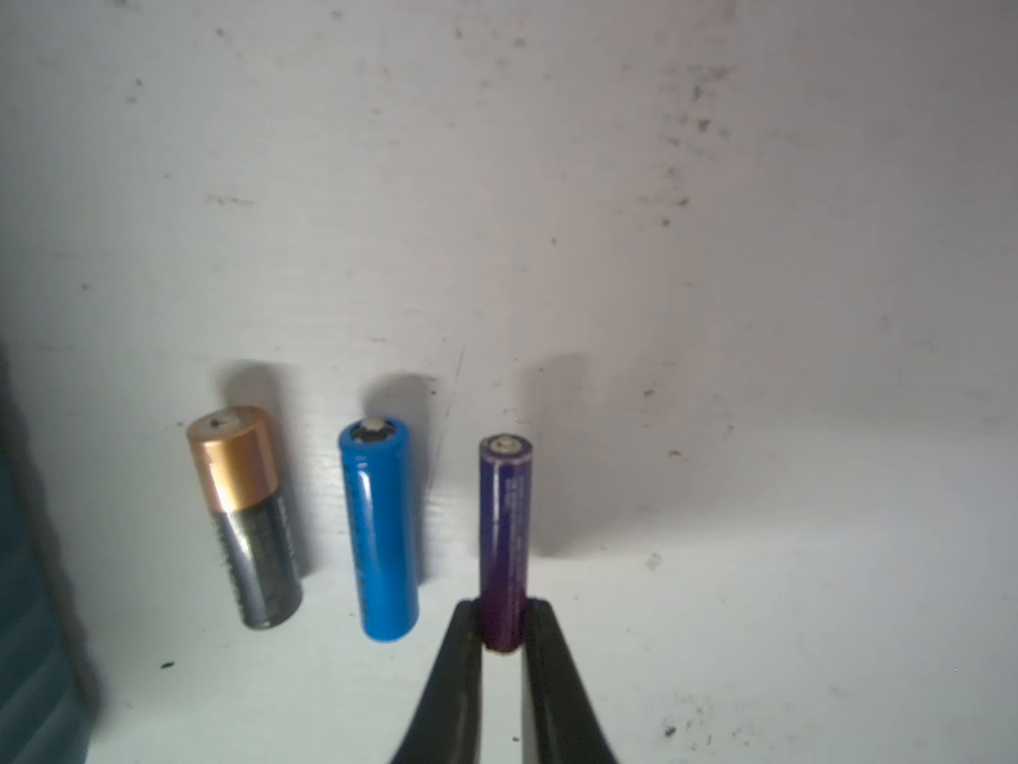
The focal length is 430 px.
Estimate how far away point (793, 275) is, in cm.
8.1
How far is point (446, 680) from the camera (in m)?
0.07
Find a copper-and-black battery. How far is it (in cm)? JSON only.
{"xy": [245, 516], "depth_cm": 8.8}
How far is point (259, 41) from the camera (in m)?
0.07
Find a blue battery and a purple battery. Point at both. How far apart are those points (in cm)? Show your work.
Blue battery: at (382, 528), depth ≈ 8.8 cm
Purple battery: at (504, 521), depth ≈ 8.2 cm
Gap in the image plane ≈ 2.5 cm
Depth gap = 8.8 - 8.2 = 0.6 cm
Total distance = √(gap in the image plane² + depth gap²) = √(2.5² + 0.6²) = 2.6 cm
